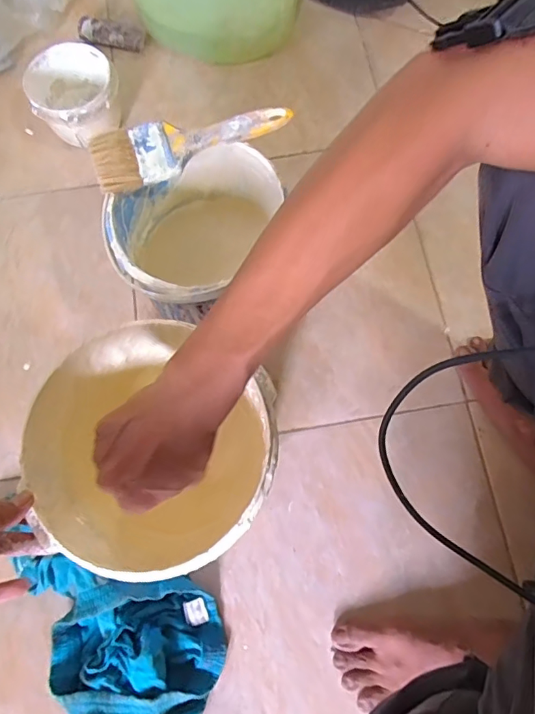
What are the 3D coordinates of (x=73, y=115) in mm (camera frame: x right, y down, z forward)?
(-245, -304, 602)

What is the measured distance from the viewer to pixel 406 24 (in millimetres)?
720

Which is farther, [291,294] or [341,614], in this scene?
[341,614]

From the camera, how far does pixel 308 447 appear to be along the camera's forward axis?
22.33 inches

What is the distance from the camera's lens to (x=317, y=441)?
0.568 m

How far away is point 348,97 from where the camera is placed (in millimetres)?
697

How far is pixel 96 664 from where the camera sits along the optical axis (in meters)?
0.481

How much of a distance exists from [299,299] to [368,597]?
0.390 metres

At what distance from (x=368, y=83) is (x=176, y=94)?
28.7 centimetres

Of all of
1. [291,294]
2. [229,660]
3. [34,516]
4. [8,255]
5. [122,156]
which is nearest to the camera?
[291,294]

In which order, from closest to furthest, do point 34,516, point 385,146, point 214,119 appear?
1. point 385,146
2. point 34,516
3. point 214,119

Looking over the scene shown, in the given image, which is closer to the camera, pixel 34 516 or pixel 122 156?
pixel 34 516

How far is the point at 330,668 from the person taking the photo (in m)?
0.505

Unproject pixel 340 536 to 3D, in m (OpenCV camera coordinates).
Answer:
(0.083, 0.204, 0.543)

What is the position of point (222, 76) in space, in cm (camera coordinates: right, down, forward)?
(-6.6, -41.4, 70.5)

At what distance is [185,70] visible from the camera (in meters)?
0.716

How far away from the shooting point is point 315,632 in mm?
516

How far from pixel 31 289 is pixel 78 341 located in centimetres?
9.4

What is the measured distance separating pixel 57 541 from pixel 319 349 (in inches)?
13.99

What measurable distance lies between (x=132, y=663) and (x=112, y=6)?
911 millimetres

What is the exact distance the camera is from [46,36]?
725mm

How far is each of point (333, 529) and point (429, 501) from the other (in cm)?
11.7

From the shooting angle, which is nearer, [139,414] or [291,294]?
[291,294]
